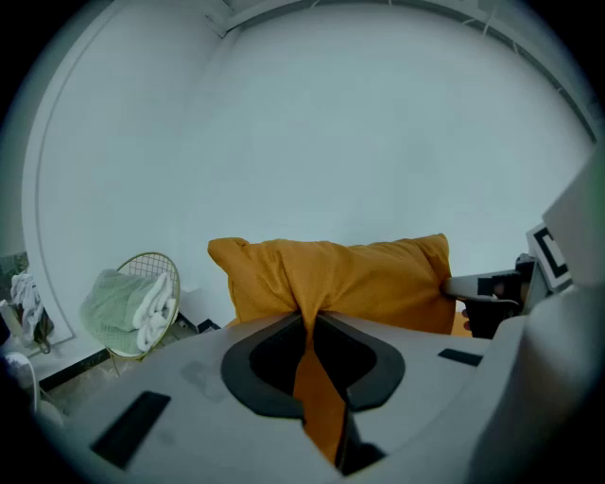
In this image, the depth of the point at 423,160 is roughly 379 mm.
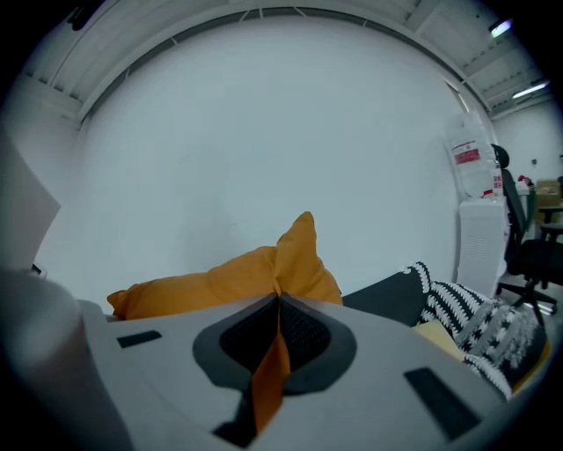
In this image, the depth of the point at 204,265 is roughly 429 mm.
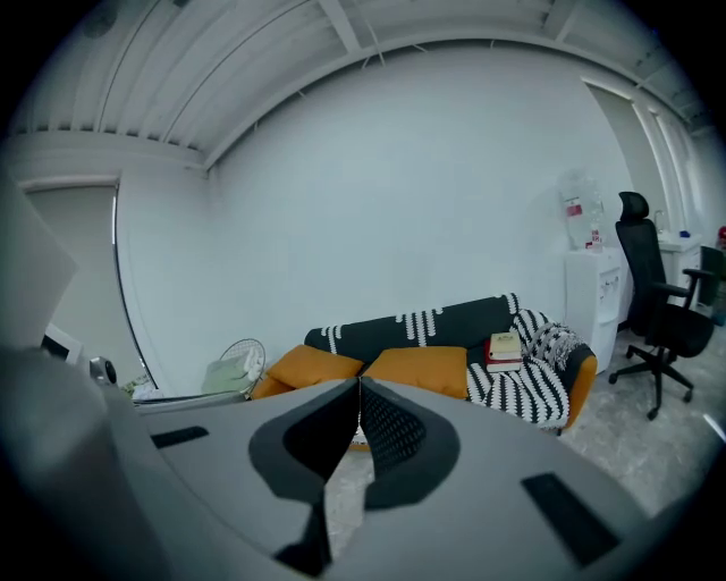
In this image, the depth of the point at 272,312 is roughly 1476 mm.
